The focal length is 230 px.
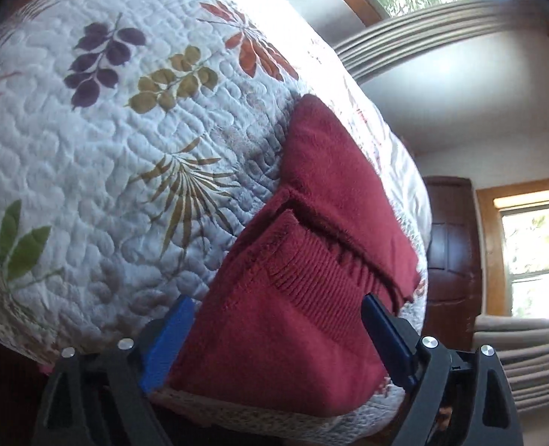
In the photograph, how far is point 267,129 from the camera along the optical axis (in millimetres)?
244

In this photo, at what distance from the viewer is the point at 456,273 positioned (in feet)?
3.217

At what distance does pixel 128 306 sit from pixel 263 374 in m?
0.133

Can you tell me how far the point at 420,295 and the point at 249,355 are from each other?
65.9cm

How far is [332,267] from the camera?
9.25 inches

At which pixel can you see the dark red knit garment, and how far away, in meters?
[307,276], 0.216 meters

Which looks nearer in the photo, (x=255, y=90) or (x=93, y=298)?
(x=93, y=298)

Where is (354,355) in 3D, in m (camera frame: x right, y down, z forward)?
(0.106, 0.175, 0.257)

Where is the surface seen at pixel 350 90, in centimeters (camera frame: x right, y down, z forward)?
(33.6, -59.6, 88.0)

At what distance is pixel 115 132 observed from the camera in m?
0.136

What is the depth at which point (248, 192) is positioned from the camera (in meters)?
0.227

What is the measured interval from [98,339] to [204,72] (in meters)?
0.265

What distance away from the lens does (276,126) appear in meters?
0.256

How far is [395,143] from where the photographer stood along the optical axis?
106.5 cm

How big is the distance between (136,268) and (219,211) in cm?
8.6

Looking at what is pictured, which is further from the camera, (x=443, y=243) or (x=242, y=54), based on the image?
(x=443, y=243)

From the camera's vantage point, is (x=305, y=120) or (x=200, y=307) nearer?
(x=200, y=307)

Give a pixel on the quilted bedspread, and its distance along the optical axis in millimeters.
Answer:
(108, 164), 135 millimeters

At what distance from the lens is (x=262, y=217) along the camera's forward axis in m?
0.202
